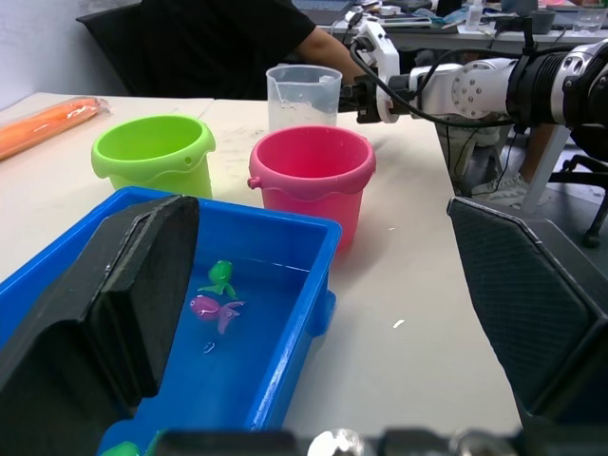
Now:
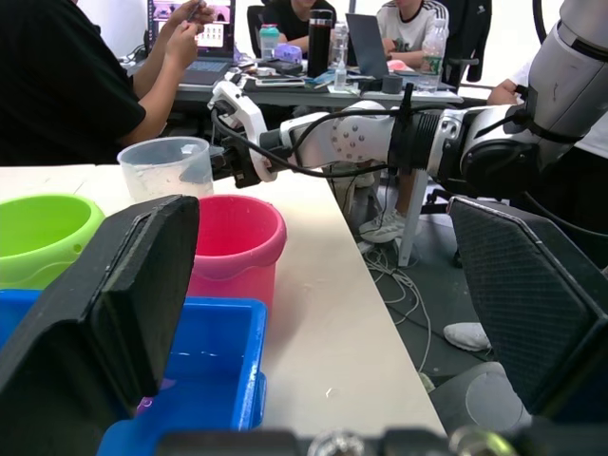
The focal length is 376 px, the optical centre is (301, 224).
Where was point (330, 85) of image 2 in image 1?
[460, 25]
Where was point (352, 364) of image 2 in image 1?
[424, 304]
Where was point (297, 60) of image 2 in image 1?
out of view
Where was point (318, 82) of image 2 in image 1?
[448, 21]
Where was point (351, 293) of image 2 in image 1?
[439, 239]
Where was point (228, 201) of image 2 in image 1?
[324, 132]
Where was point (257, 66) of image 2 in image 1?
[382, 4]
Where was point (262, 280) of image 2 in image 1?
[344, 208]
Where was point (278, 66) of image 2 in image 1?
[404, 3]
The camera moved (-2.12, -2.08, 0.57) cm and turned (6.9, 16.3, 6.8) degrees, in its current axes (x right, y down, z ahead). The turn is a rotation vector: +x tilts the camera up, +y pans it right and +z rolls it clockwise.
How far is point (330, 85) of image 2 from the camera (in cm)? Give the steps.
Same point in image 1: (460, 25)
Lens distortion: small
Without the rotation = (460, 25) rotated by (-6.9, -16.3, -6.8) degrees = (321, 81)
Shift in x = 321 − 330 = -9 px, too small to triangulate
Depth by eye ≈ 118.3 cm
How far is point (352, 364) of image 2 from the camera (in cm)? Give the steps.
Same point in image 1: (424, 304)
Lens distortion: small
Without the rotation = (424, 304) rotated by (-6.9, -16.3, -6.8) degrees = (326, 339)
Shift in x = 326 − 352 = -26 px
Pixels from centre = 326 − 301 = 25 px
Depth = (focal length × move right − pixels from centre × move ahead) ÷ shift = (376 × (-2.12) − 25 × 0.57) ÷ (-26) = (-797.12 − 14.25) ÷ (-26) = -811.37 ÷ (-26) = 31.2 cm
